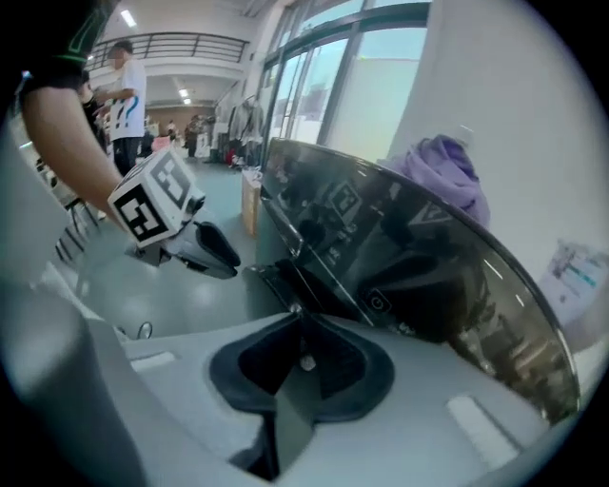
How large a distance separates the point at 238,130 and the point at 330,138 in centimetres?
198.2

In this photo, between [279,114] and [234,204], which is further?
[279,114]

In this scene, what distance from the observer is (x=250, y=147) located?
7.995ft

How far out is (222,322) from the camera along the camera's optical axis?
67.8cm

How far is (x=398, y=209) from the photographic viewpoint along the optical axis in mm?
87

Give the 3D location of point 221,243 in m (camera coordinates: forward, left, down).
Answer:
(0.223, 0.143, 0.001)

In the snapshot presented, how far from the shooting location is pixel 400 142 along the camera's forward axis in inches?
25.31

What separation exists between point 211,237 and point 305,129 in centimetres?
198.3

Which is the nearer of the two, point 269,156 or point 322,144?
point 269,156

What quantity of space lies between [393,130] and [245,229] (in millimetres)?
1532

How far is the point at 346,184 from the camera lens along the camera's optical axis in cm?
12.4

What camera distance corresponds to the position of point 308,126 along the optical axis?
1499 millimetres

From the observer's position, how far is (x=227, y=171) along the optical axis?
252.1cm

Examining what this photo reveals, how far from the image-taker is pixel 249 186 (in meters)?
1.022

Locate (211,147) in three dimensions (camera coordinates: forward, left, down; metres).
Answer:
(3.231, 2.690, -2.745)

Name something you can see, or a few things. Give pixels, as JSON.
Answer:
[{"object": "purple cloth", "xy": [442, 171]}]

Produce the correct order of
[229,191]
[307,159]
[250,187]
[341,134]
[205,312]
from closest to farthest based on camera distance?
[307,159] → [205,312] → [250,187] → [341,134] → [229,191]

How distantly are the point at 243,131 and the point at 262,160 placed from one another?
0.676 metres
